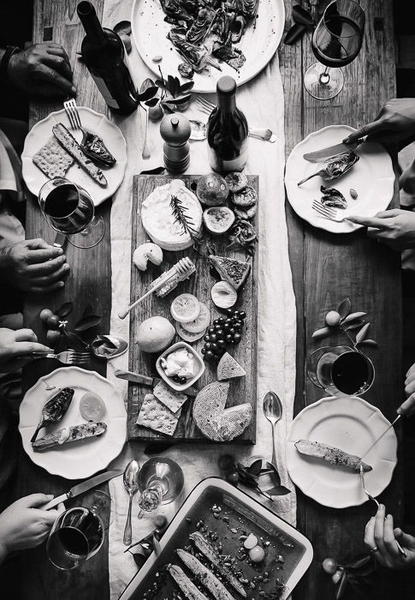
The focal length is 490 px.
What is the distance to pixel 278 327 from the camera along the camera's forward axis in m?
1.38

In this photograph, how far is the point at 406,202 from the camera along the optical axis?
1.45 meters

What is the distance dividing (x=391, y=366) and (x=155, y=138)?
0.94m

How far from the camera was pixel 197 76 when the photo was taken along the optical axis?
142 cm

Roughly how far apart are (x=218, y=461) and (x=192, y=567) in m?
0.27

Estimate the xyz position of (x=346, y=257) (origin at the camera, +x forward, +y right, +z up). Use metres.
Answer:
(1.38, 0.40, 0.12)

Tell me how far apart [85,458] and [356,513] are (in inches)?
29.5

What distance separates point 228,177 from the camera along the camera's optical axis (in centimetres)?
137

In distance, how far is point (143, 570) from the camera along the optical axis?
4.14 ft

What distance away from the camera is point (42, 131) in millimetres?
1424

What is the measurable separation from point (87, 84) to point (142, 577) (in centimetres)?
139

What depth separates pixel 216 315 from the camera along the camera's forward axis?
136cm

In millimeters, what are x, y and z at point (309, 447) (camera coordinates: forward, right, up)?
(1301, 272, -395)

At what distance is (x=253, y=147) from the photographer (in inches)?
55.9

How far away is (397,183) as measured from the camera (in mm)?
1374

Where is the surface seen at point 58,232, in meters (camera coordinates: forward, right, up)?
(1.41, -0.43, 0.20)

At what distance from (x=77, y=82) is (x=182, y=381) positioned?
3.07 ft

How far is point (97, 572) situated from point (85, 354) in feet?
1.93
